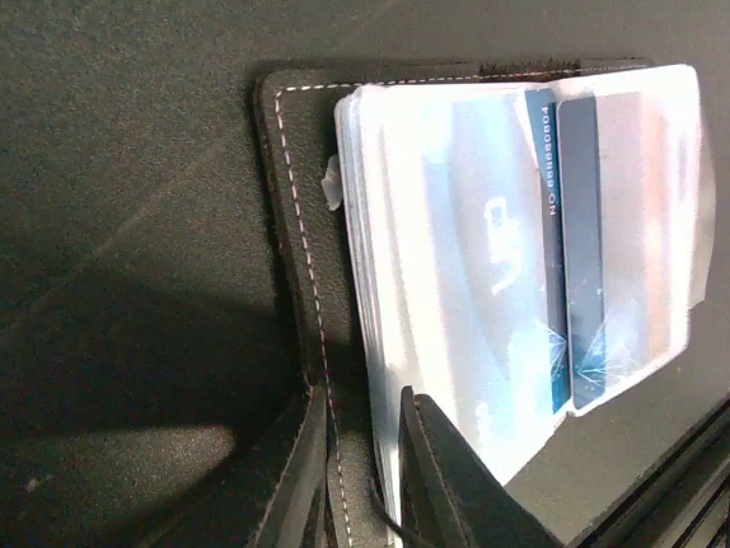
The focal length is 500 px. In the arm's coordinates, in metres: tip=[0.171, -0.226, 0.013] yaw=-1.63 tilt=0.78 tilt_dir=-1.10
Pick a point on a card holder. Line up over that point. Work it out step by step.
Card holder: pixel (295, 99)
Spot straight below the gripper: (358, 417)
Gap right in the picture ≈ -0.013 m
Gap up in the picture ≈ 0.059 m
Picture right, in the arm's axes = (cos(yaw), sin(yaw)) = (cos(-1.63), sin(-1.63)) = (-0.059, -0.998)
Picture up, in the arm's axes = (-sin(yaw), cos(yaw)) = (0.998, -0.059)
Move = gap right × picture right + gap up × picture up = -0.013 × (-0.059, -0.998) + 0.059 × (0.998, -0.059) = (0.060, 0.009) m
Target = tip + move = (0.171, -0.226) + (0.060, 0.009) = (0.231, -0.217) m
Length of the move = √(0.060² + 0.009²) = 0.061 m
Already lined up (within 0.02 m)? 0.061 ≥ 0.02, so no
